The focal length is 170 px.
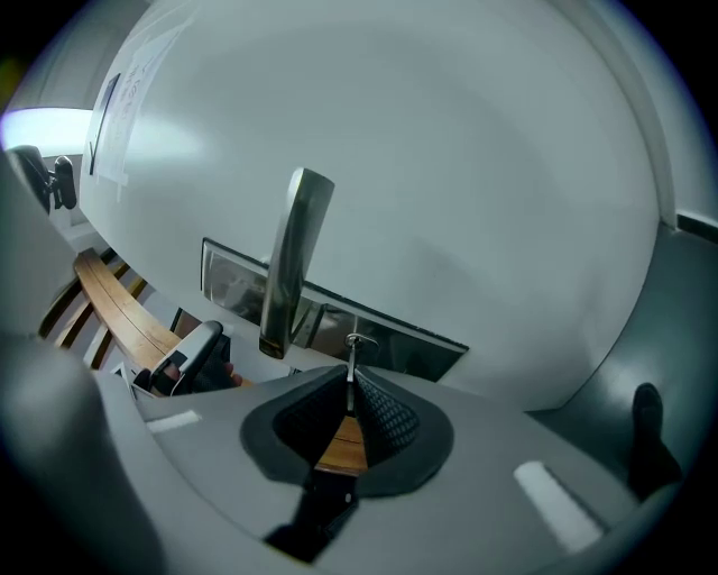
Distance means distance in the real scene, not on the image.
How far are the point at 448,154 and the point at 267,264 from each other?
0.193m

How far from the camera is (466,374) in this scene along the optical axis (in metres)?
0.201

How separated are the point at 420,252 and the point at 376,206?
0.055m

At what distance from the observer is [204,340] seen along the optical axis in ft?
0.494

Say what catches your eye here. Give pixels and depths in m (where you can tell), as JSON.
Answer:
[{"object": "key", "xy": [352, 357]}, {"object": "lock plate", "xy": [236, 285], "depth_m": 0.159}, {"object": "lever handle", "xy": [293, 253]}]

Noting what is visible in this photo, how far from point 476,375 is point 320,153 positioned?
0.328 meters

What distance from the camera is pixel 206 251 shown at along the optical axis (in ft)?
0.478

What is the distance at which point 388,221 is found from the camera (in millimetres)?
137

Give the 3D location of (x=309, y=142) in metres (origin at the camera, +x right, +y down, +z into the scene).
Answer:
(-0.042, -0.120, 0.114)

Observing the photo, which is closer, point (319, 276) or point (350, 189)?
point (350, 189)

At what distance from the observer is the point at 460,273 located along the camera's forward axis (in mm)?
150

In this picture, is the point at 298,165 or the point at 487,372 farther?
the point at 487,372

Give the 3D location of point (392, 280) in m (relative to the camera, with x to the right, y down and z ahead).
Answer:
(0.031, -0.005, 0.155)

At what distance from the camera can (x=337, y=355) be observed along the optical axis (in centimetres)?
18.7

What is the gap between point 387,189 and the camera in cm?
12.7

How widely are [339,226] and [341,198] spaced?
0.077 ft

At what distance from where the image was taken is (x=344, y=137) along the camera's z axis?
11.2 cm

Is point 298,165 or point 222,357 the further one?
point 222,357
